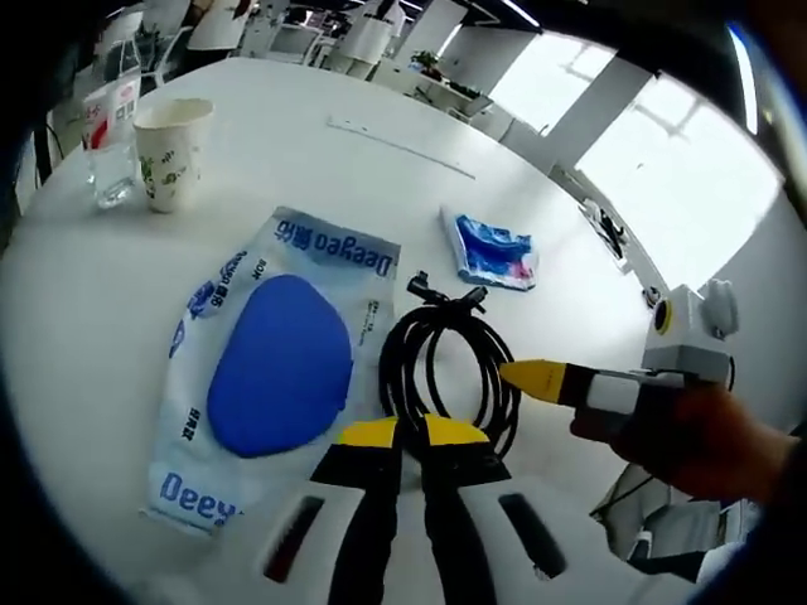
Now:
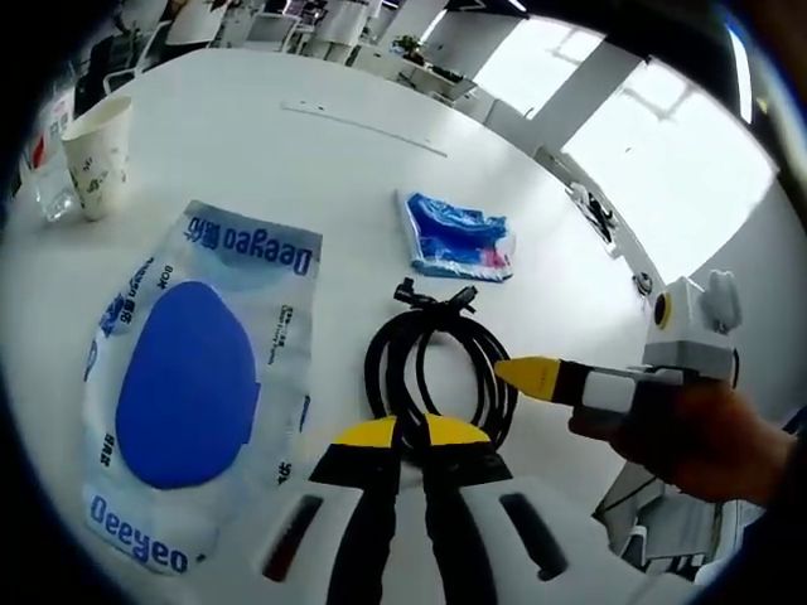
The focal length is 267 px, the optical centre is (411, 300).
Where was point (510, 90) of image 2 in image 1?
[525, 106]
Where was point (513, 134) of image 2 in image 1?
[529, 151]
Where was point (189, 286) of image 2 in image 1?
[286, 279]
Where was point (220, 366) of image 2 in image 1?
[320, 345]
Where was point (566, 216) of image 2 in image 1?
[580, 232]
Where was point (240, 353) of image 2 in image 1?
[338, 335]
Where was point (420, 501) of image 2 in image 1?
hidden
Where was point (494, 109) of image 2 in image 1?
[512, 127]
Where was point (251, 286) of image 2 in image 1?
[340, 283]
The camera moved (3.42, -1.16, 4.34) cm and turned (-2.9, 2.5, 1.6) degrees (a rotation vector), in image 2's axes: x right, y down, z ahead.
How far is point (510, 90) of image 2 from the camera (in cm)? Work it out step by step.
In image 1: (525, 106)
Lens distortion: too large to triangulate
Depth ≈ 258.7 cm
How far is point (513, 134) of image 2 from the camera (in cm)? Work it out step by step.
In image 1: (529, 151)
Lens distortion: too large to triangulate
Depth ≈ 135.8 cm
